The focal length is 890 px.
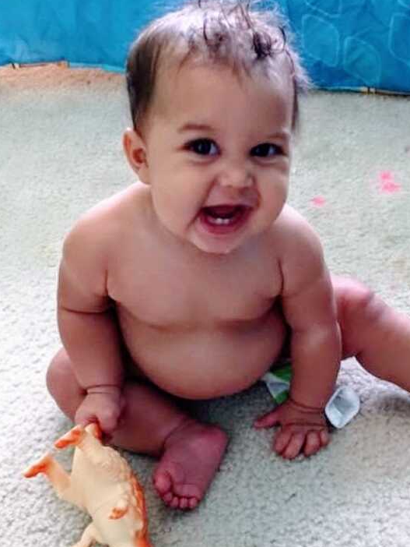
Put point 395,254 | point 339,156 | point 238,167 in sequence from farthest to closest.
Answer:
point 339,156
point 395,254
point 238,167

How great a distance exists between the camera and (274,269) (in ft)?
2.37

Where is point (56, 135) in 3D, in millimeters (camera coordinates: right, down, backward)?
(-219, -202, -1332)

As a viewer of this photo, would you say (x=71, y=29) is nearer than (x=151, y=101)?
No

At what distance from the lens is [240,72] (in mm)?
596

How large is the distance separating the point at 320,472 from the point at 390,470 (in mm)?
60

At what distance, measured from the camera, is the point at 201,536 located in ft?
2.31

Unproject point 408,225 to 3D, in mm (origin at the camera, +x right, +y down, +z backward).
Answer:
(244, -57, -1062)

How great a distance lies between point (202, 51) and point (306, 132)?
692 millimetres

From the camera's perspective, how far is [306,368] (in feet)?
2.50

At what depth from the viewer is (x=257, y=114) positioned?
603mm

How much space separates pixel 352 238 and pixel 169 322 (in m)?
0.38

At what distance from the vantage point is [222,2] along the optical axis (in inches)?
25.3

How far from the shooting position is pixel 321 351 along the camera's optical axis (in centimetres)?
75

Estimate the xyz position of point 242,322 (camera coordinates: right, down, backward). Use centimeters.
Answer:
(3, 4, -75)

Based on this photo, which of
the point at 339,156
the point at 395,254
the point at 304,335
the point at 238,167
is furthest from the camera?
the point at 339,156

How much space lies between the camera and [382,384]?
2.76 ft

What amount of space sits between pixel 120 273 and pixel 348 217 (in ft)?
1.45

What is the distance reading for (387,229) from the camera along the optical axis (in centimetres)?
106

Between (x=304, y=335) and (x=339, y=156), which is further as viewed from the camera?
(x=339, y=156)

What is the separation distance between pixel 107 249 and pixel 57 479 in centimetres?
19

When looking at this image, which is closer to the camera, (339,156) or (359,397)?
(359,397)

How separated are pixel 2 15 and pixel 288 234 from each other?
86 cm
